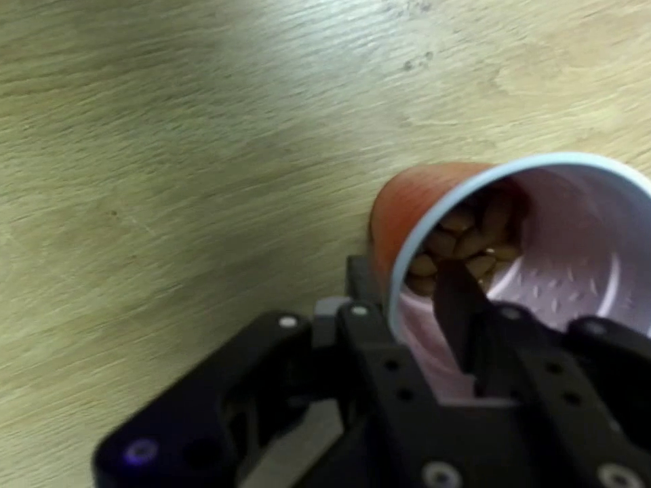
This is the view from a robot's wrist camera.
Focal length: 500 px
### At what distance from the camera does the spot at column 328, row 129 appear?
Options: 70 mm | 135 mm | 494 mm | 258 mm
258 mm

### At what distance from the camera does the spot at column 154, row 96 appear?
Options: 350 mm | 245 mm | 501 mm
245 mm

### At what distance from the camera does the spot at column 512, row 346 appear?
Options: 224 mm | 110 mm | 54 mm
110 mm

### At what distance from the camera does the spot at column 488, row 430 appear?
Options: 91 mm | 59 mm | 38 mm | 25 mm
91 mm

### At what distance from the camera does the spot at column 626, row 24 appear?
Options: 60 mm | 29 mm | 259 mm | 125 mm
259 mm

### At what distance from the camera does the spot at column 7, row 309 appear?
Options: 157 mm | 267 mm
267 mm

